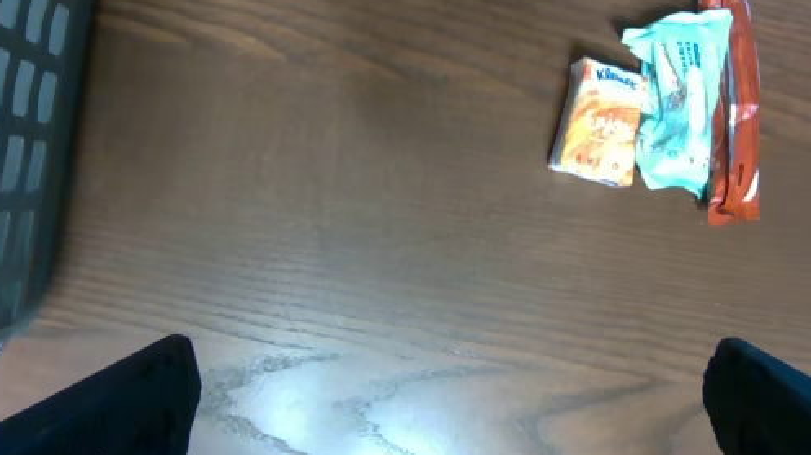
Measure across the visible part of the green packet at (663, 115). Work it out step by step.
Physical span: about 11.4 cm
Edge pixels: (653, 188), (679, 14)
Apparent span = sqrt((679 - 653)^2 + (188 - 14)^2) = 176 px
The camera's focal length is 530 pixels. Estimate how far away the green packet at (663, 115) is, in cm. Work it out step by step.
Distance from the camera = focal length * physical span / apparent span = 530 * 11.4 / 176 = 34.3 cm
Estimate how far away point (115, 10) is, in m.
0.328
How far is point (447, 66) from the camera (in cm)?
35.5
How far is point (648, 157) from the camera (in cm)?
33.8
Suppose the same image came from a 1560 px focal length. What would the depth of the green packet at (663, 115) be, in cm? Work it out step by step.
Distance from the camera = focal length * physical span / apparent span = 1560 * 11.4 / 176 = 101.0 cm
